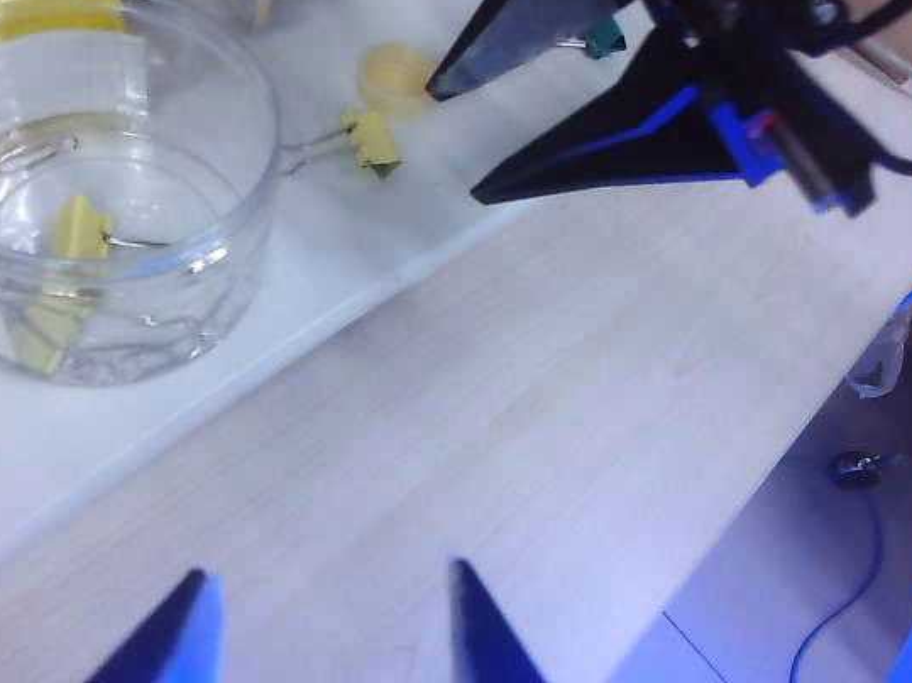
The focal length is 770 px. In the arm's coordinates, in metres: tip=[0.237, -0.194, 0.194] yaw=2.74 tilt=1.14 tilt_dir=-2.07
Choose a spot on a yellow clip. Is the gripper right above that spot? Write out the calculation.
Yellow clip: pixel (369, 134)
Spot straight below the gripper: below the picture
Offset right in the picture: about 0.015 m
Offset up in the picture: about 0.191 m
Picture right, in the arm's axes = (cos(yaw), sin(yaw)) = (cos(2.74), sin(2.74)) = (-0.920, 0.391)
Picture up, in the arm's axes = (-sin(yaw), cos(yaw)) = (-0.391, -0.920)
Move = offset right * picture right + offset up * picture up = 0.015 * (-0.920, 0.391) + 0.191 * (-0.391, -0.920) = (-0.088, -0.170) m
New position = tip + move = (0.237, -0.194) + (-0.088, -0.170) = (0.149, -0.364) m
Length of the move = sqrt((-0.088)^2 + (-0.170)^2) = 0.191 m
Lined up (within 0.02 m)? 0.191 >= 0.02, so no
